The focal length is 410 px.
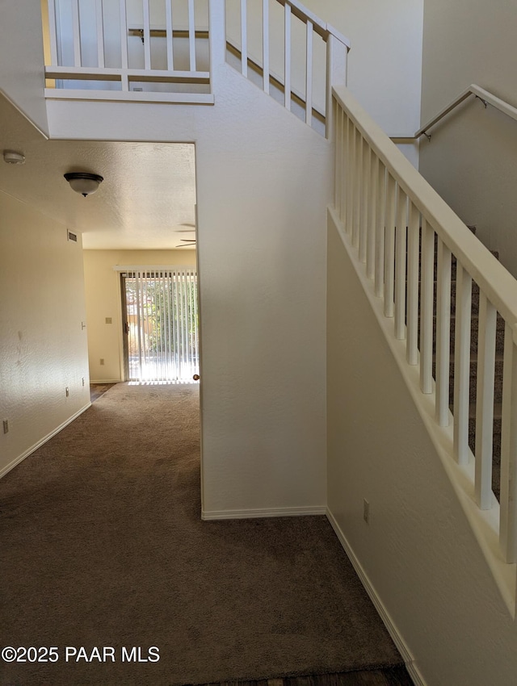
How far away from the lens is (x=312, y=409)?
248cm

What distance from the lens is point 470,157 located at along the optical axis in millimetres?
2871

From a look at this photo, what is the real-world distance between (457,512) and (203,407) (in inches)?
61.0

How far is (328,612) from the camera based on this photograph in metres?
1.74

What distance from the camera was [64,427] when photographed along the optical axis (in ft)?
14.9

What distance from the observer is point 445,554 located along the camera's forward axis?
47.7 inches

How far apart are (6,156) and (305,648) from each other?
9.82 ft

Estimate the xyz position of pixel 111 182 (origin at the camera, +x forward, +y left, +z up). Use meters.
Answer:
(3.05, 1.10, 1.20)

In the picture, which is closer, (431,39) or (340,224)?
(340,224)

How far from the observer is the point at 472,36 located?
9.25 feet

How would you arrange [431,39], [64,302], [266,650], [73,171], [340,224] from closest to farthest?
[266,650] → [340,224] → [73,171] → [431,39] → [64,302]

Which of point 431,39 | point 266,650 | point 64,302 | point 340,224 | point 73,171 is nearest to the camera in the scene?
point 266,650

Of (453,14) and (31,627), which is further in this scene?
(453,14)

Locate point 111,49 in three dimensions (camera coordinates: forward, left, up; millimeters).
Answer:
(3006, 1089, 2169)

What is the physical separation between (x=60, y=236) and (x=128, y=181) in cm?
202

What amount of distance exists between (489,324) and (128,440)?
146 inches

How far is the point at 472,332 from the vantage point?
2.08 metres

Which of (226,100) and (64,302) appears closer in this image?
(226,100)

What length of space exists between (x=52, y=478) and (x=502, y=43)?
4.31 meters

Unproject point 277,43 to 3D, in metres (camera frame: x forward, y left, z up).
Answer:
(3.38, -0.16, 2.48)

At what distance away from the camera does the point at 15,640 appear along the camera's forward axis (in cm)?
162

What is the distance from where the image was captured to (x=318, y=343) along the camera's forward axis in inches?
96.6

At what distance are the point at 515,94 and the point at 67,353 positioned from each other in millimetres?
4664
